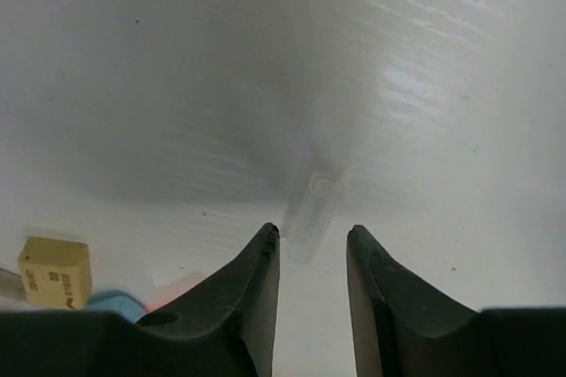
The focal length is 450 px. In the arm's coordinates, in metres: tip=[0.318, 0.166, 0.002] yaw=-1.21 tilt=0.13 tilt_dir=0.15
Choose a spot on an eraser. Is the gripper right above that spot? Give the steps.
Eraser: pixel (55, 273)
Spot straight below the gripper: (311, 197)
Offset right in the image ≈ -0.098 m
Offset up in the image ≈ -0.026 m
Image right, in the arm's axes = (cos(yaw), sin(yaw)) = (cos(-1.21), sin(-1.21)) = (0.353, -0.936)
Image up, in the arm's axes = (-sin(yaw), cos(yaw)) = (0.936, 0.353)
Move = offset right × image right + offset up × image up = -0.098 × (0.353, -0.936) + (-0.026) × (0.936, 0.353) = (-0.059, 0.083) m
Target = tip + move = (0.318, 0.166) + (-0.059, 0.083) = (0.259, 0.249) m
Length of the move = √((-0.059)² + 0.083²) = 0.102 m
Lined up (within 0.02 m)? 0.102 ≥ 0.02, so no
